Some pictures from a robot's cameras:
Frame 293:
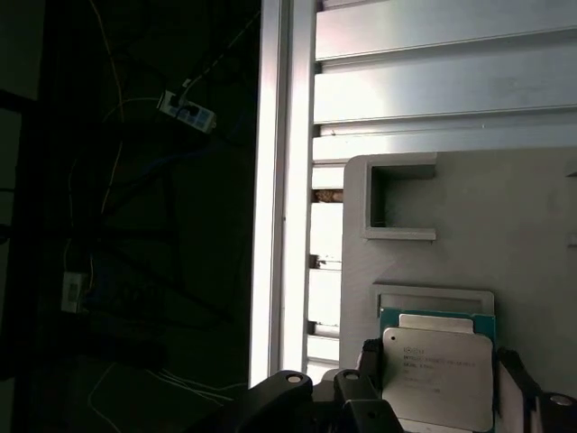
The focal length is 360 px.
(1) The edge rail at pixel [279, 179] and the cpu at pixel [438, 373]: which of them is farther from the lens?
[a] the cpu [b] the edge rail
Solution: b
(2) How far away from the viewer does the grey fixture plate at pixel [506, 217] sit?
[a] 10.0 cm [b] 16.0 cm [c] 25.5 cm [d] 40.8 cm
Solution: b
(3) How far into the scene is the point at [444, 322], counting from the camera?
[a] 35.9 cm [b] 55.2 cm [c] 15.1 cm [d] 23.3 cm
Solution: c
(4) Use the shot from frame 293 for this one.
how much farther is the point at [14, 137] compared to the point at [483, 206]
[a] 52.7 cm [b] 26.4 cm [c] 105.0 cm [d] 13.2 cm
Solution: c
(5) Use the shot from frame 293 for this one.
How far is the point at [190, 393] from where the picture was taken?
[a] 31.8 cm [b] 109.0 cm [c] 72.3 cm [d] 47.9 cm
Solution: b
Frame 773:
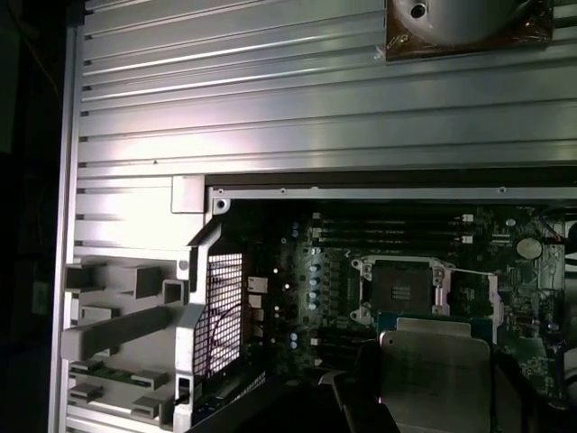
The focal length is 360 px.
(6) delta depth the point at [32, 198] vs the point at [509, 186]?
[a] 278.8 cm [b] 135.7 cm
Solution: b
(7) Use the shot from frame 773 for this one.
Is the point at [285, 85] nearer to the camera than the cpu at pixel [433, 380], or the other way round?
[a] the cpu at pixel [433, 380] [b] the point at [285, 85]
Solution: a
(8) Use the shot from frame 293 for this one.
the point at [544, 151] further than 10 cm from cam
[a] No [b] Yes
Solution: b
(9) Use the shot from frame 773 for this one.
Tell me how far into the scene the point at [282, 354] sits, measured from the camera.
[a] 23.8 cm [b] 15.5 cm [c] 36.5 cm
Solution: c
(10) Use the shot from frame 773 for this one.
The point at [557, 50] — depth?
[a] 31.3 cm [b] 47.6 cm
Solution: a
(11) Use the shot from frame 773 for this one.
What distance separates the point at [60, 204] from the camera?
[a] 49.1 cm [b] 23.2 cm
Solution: a
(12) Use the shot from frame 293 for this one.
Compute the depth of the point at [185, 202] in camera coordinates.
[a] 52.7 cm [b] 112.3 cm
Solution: b
